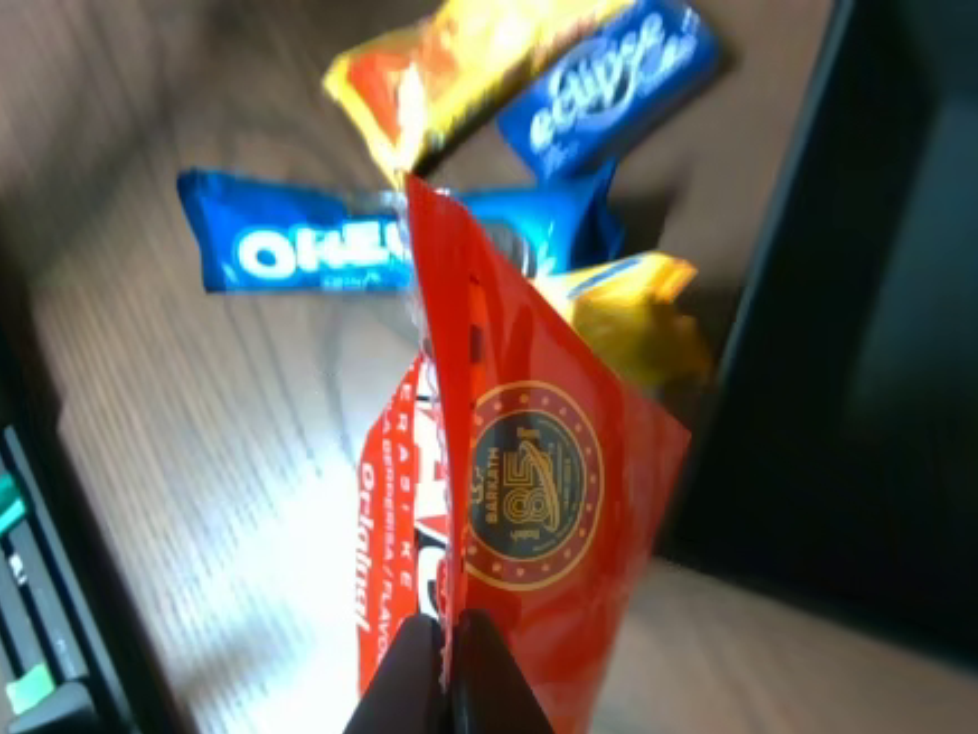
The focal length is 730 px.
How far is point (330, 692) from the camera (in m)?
0.302
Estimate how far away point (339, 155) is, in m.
0.331
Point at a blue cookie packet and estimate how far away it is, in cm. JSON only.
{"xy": [625, 74], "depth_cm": 27.3}
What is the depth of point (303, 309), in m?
0.328
